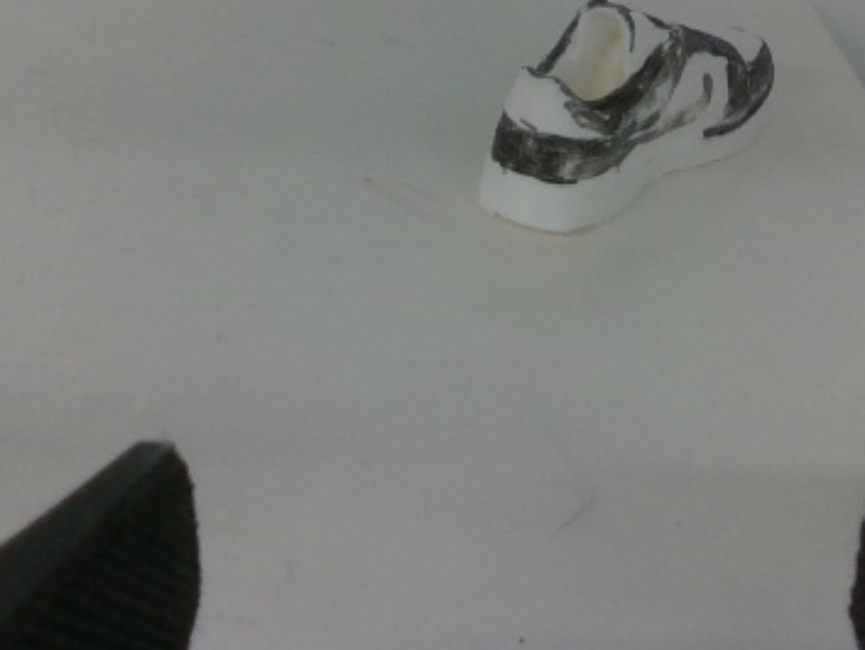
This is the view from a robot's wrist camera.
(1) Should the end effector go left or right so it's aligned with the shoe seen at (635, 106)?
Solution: Right
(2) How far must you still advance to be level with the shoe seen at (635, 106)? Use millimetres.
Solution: 313 millimetres
